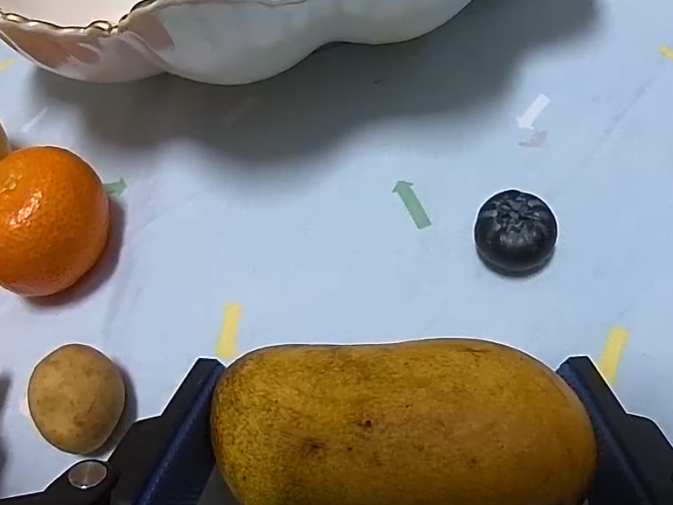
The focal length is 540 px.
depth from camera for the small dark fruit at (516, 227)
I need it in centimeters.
12.9 centimeters.
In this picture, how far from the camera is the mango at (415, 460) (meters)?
0.082 meters.
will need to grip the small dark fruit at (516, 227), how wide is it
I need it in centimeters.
2.1 centimeters.
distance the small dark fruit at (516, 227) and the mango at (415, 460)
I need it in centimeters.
6.6 centimeters.
